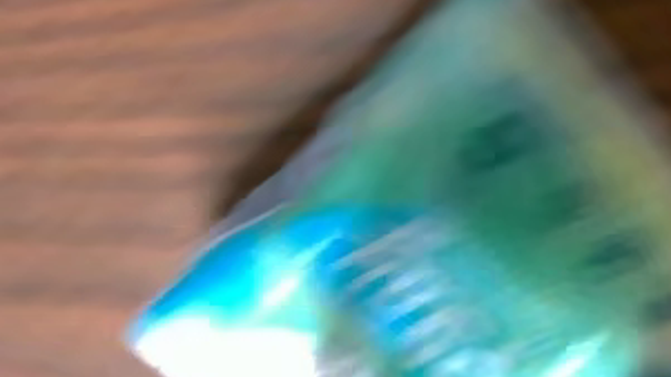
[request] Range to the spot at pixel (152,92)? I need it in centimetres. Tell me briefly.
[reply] About 12.3 centimetres.
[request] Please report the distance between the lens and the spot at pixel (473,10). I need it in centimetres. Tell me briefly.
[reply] About 9.1 centimetres.
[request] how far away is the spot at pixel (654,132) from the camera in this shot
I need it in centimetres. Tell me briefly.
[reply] Roughly 9.5 centimetres.
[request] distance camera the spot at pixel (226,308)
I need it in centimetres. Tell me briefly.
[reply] Estimated at 10.3 centimetres.
